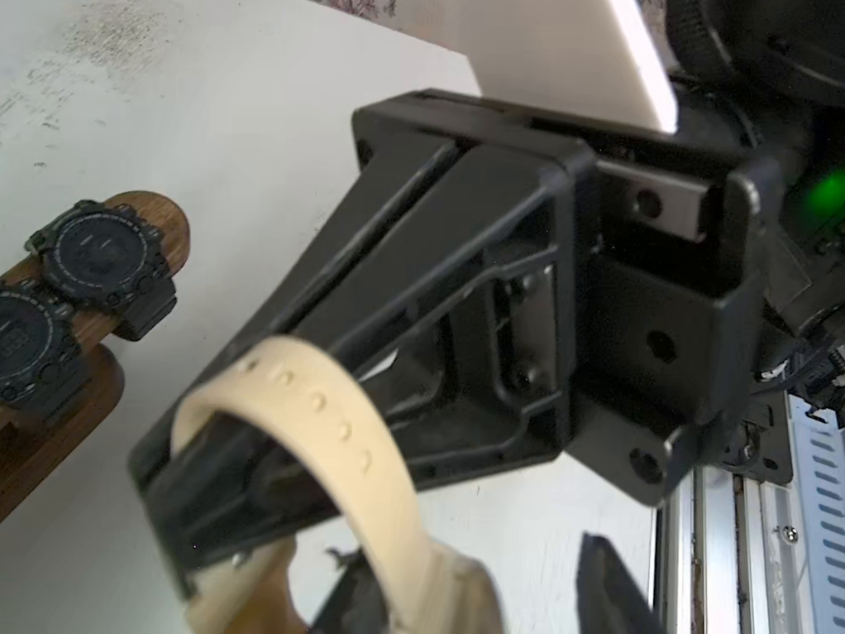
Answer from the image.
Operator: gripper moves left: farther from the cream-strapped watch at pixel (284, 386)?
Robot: no
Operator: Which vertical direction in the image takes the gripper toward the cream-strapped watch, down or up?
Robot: up
